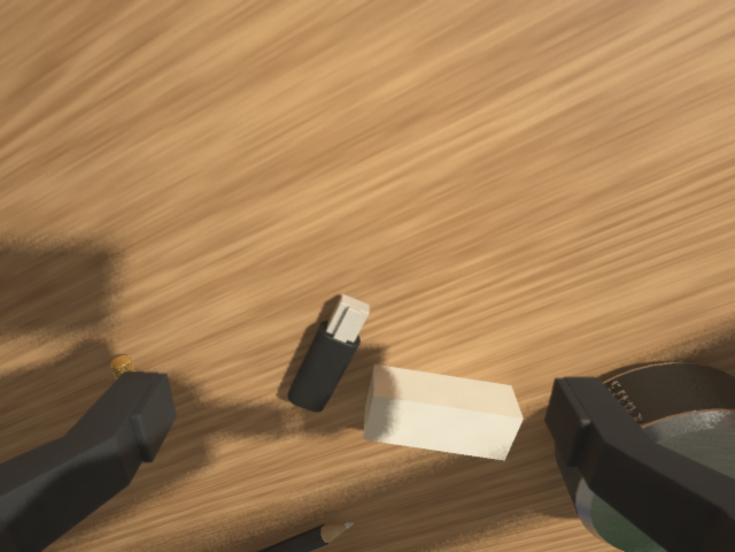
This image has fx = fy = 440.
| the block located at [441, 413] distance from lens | 7.0 in |
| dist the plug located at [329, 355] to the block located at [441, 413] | 2.0 in |
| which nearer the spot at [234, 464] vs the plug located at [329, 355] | the plug located at [329, 355] |
